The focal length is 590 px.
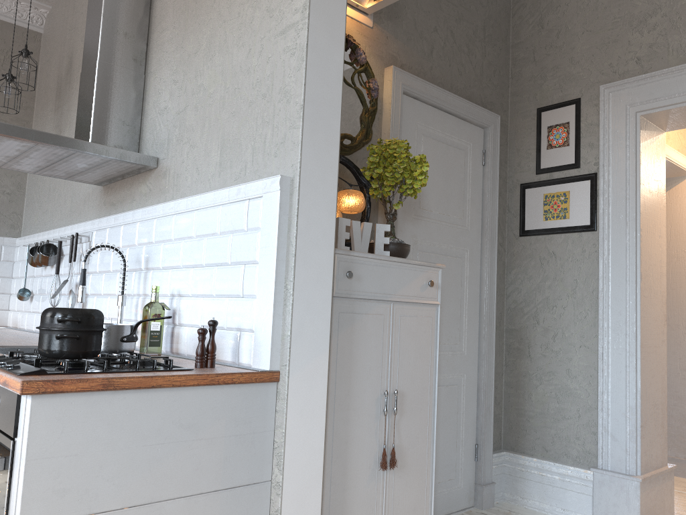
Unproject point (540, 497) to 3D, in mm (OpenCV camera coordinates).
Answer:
(973, 1358, 3364)

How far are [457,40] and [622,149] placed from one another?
1.12 m

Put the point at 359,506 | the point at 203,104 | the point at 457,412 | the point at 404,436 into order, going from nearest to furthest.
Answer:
the point at 359,506 < the point at 404,436 < the point at 203,104 < the point at 457,412

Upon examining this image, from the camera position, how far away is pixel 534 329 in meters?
3.51

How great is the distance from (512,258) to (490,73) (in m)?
1.15

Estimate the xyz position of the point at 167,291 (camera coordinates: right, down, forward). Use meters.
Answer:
(-0.87, 0.15, 2.55)

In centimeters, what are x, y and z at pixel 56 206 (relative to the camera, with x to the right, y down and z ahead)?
(-207, -34, 394)

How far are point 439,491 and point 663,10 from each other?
9.24ft

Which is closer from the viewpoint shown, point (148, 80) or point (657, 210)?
point (148, 80)

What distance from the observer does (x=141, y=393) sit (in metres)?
1.67

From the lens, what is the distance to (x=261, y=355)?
2000 millimetres

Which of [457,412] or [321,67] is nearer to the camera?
[321,67]

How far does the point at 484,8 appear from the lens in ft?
12.0

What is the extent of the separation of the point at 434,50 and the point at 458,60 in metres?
0.22

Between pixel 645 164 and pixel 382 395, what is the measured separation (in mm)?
1998

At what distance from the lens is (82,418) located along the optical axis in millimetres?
1556

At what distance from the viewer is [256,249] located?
6.82 ft

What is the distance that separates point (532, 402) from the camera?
3475 millimetres

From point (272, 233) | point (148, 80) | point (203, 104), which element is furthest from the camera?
point (148, 80)

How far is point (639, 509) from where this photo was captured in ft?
9.67

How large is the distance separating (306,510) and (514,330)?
2.00 meters

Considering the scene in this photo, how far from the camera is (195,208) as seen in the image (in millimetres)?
2449

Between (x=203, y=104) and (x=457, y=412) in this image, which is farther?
(x=457, y=412)
